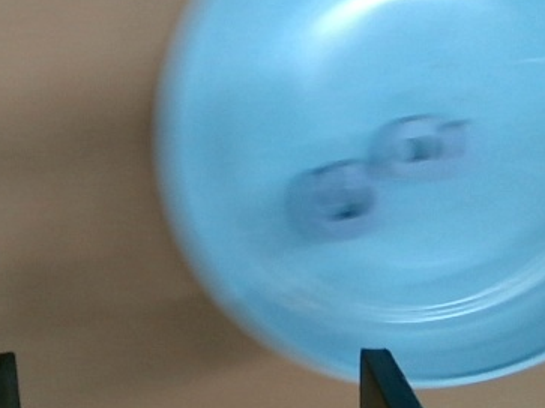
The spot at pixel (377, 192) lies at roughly 9 in from the camera.
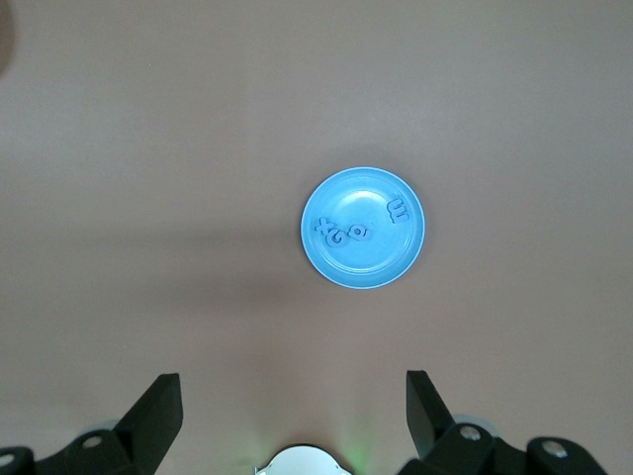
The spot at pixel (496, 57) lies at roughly 23 in from the camera.
